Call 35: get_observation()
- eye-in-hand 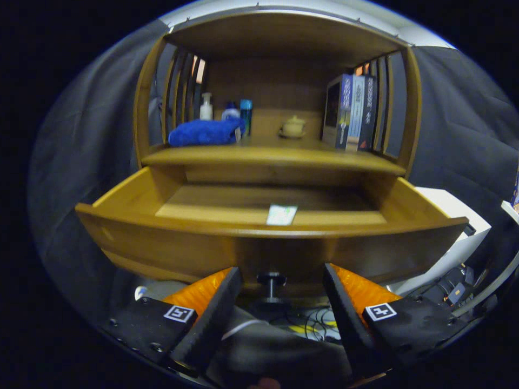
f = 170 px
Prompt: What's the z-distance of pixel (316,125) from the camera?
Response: 584mm, roughly.

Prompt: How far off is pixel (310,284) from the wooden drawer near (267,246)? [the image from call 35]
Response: Approximately 82mm.

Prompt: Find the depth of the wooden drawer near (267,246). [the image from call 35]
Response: Estimated at 127mm.

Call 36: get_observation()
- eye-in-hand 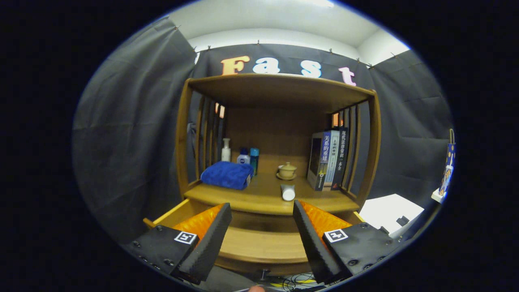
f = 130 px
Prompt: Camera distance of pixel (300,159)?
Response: Somewhere near 653mm.

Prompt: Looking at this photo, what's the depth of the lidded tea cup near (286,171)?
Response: Roughly 572mm.

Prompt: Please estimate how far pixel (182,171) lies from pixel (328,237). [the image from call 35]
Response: Just about 484mm.

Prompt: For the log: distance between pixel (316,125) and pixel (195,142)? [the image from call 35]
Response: 437mm

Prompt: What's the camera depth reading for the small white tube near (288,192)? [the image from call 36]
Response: 402mm or so.

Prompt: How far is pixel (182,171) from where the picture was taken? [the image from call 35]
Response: The camera is 491mm from pixel (182,171).

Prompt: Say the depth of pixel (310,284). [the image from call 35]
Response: I'd estimate 154mm.

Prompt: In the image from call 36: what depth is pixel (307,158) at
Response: 648mm or so.

